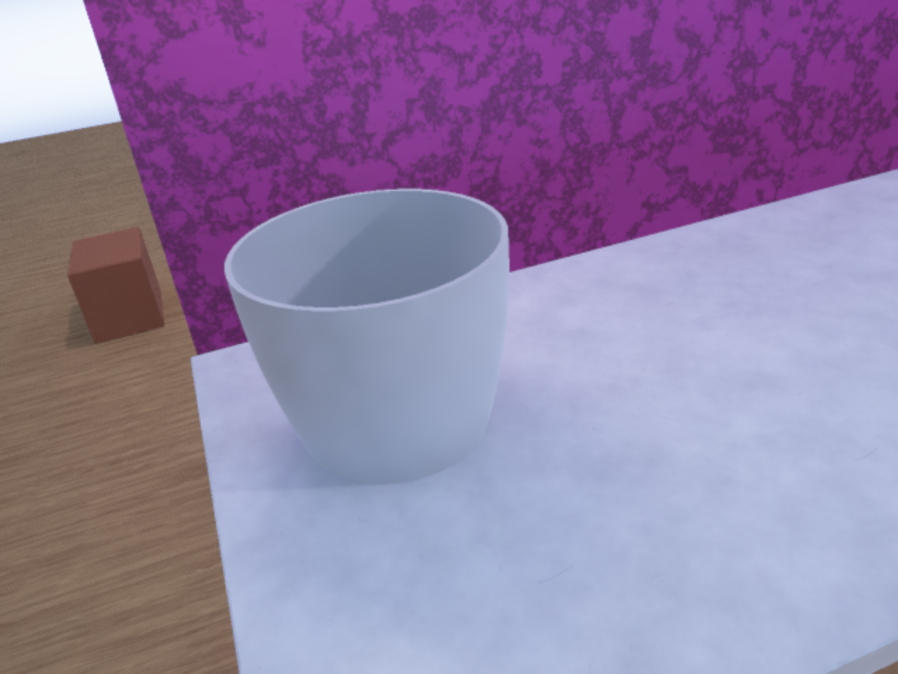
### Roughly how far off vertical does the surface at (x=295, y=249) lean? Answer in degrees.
4

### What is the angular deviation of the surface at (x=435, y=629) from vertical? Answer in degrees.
90

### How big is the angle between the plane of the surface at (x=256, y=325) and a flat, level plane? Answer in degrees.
87

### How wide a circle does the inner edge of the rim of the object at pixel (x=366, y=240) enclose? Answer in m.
0.225

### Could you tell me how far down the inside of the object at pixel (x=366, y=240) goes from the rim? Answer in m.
0.184

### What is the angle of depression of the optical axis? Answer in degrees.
31

